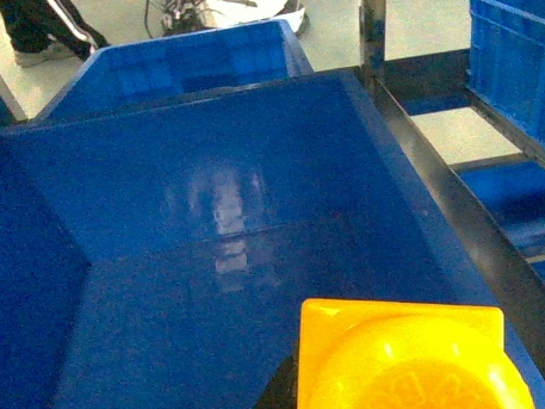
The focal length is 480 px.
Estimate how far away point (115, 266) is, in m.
0.546
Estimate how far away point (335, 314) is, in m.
0.076
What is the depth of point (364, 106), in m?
0.414
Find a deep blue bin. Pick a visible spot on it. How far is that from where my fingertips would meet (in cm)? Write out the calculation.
Where the fingertips would meet: pixel (370, 377), depth ~ 10.0 cm
Deep blue bin: pixel (262, 51), depth ~ 82.9 cm
Ahead = object depth - fingertip depth = 82.9 - 10.0 = 72.9 cm
Right of the fingertips ~ -12.2 cm
Down from the fingertips ~ -39.5 cm
Straight-line distance = sqrt(ahead**2 + right**2 + down**2) = sqrt(72.9**2 + (-12.2)**2 + (-39.5)**2) = 83.8 cm
